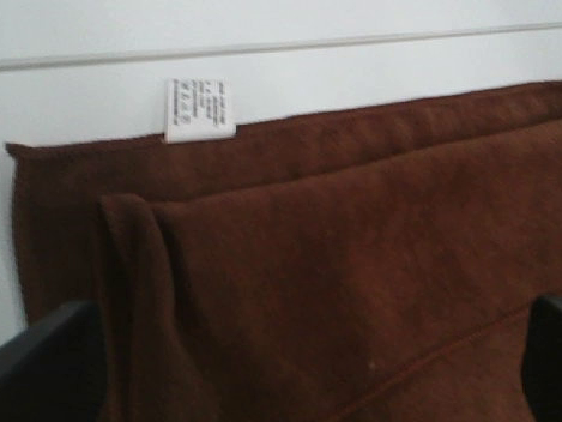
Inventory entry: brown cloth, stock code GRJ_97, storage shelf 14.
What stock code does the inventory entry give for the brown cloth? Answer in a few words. Stock code GRJ_97
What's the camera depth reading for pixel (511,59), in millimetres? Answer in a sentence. That's 320 millimeters.
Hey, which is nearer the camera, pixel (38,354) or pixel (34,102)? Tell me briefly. pixel (38,354)
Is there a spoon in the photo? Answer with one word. No
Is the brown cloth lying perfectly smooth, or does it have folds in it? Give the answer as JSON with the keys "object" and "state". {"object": "brown cloth", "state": "has folds"}
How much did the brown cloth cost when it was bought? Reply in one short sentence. The photo can't tell us what the cloth cost.
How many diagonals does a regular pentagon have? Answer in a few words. Five diagonals
